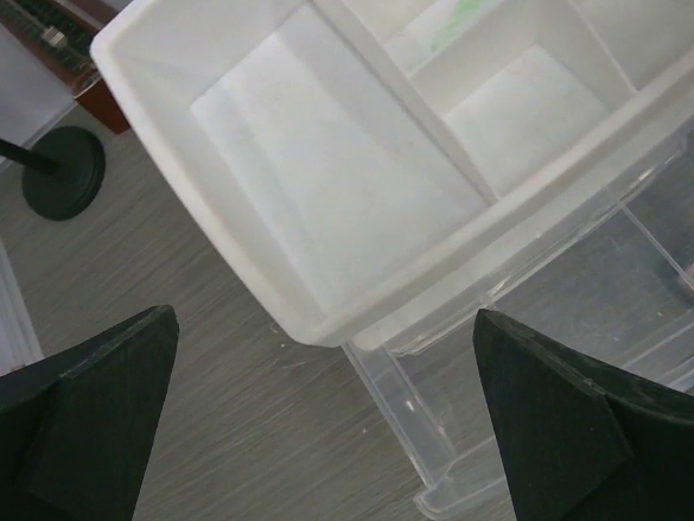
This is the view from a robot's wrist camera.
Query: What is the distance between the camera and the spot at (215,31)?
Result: The distance from the camera to the spot at (215,31) is 25.3 cm.
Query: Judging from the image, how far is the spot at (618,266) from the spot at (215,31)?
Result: The spot at (618,266) and the spot at (215,31) sit about 32.5 cm from each other.
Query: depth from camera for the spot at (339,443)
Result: Relative to the camera, the spot at (339,443) sits at a depth of 42.8 cm.
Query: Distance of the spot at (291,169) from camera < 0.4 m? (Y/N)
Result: Y.
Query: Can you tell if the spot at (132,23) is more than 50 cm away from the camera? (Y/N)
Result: N.
